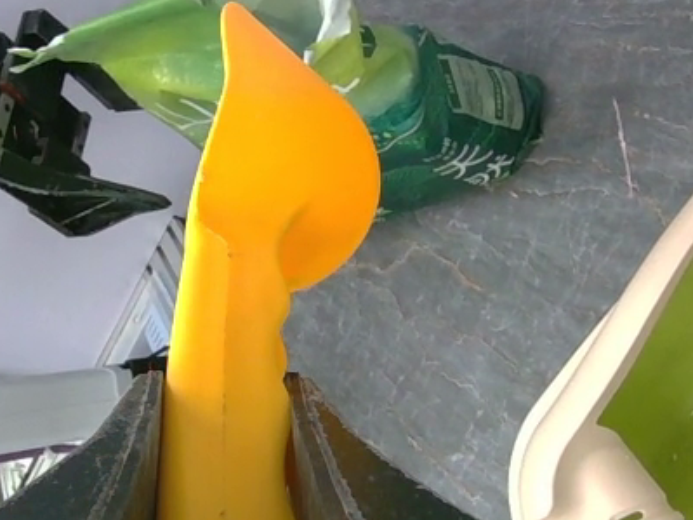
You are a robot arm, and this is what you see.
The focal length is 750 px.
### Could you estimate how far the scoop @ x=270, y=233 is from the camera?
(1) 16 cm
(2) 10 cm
(1)

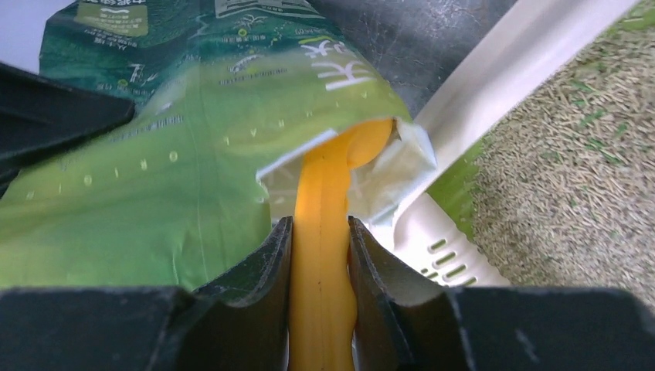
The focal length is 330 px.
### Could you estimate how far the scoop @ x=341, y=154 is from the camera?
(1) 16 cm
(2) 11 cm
(1)

